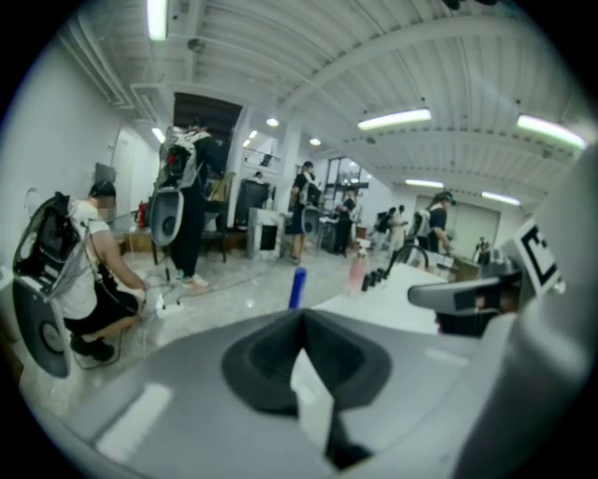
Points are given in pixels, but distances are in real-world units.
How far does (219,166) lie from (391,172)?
4.969m

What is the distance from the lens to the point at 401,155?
2.887m

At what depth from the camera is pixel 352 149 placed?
3387 mm

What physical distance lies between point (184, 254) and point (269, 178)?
24.483ft

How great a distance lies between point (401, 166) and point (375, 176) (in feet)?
3.355

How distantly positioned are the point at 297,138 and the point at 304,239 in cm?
191.9

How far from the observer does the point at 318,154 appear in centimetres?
775.8

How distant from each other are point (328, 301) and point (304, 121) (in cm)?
327.6

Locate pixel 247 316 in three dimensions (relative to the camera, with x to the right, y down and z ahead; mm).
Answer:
(-428, 629, 1026)

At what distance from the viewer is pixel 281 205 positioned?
8.245 feet

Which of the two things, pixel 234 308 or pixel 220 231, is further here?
pixel 220 231

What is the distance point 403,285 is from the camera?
0.759m

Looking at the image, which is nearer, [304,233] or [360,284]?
[360,284]

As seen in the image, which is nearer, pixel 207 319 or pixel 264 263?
pixel 207 319

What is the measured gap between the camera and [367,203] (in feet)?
21.077

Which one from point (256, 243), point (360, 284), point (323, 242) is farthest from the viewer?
point (323, 242)

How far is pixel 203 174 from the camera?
1006mm

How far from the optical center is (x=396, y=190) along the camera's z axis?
5.334 metres

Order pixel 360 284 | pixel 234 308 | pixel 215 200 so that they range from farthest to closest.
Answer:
pixel 215 200 → pixel 234 308 → pixel 360 284

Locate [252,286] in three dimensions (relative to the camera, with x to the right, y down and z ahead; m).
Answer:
(-0.510, 0.513, 1.444)

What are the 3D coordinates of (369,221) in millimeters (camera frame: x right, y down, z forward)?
(3358, -879, 6357)

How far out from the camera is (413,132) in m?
1.861

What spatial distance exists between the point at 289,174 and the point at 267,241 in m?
1.304
